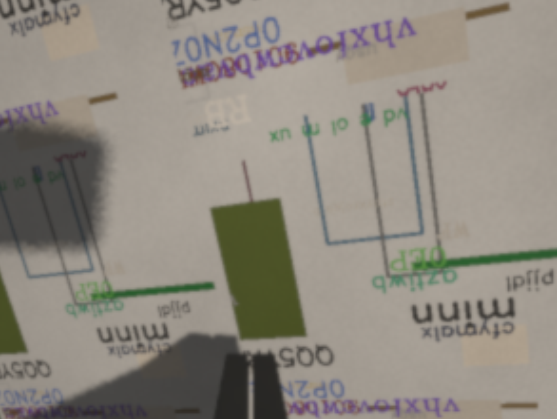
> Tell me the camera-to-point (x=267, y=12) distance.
0.113 m or so.
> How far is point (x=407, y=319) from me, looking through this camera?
The depth is 0.120 m.
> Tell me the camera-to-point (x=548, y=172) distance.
That's 0.107 m.
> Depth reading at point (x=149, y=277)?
Somewhere near 0.133 m.
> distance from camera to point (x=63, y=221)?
That's 0.136 m.
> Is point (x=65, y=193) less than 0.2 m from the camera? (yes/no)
Yes
